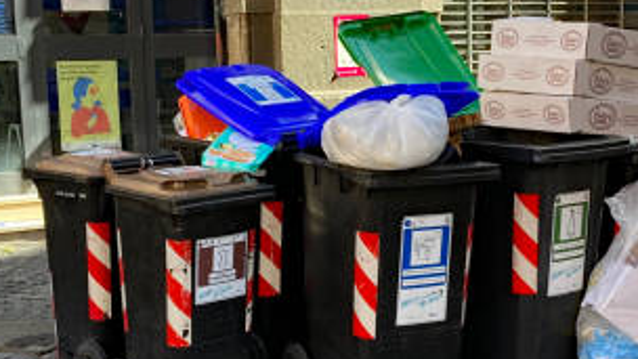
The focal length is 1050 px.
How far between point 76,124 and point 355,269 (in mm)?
5066

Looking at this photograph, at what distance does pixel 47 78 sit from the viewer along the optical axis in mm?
8808

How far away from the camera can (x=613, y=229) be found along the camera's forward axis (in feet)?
17.0

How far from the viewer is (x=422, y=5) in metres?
9.98

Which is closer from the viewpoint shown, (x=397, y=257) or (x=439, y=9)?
(x=397, y=257)

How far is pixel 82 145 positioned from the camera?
9.07 metres

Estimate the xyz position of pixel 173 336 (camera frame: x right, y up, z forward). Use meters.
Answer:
(-0.62, -0.67, 4.45)

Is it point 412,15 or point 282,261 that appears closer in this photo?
point 282,261

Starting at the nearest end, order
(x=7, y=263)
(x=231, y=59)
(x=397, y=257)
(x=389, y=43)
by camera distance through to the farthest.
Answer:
1. (x=397, y=257)
2. (x=389, y=43)
3. (x=7, y=263)
4. (x=231, y=59)

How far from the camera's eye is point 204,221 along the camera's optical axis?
4398mm

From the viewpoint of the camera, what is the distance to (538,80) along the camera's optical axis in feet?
16.6

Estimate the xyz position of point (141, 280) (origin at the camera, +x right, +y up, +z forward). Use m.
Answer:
(-0.77, -0.44, 4.53)

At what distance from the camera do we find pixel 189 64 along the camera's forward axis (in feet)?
31.2

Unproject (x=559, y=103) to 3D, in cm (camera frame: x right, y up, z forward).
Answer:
(111, 35, 495)

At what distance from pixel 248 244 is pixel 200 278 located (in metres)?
0.30

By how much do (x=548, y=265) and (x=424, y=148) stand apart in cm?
97

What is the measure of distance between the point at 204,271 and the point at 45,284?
3148 millimetres

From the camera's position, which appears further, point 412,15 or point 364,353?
point 412,15

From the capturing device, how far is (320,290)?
186 inches

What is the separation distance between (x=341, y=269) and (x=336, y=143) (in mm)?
571

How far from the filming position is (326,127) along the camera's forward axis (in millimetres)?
4461

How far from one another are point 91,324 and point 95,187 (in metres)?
0.68

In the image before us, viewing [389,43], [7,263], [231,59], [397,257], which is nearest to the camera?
[397,257]
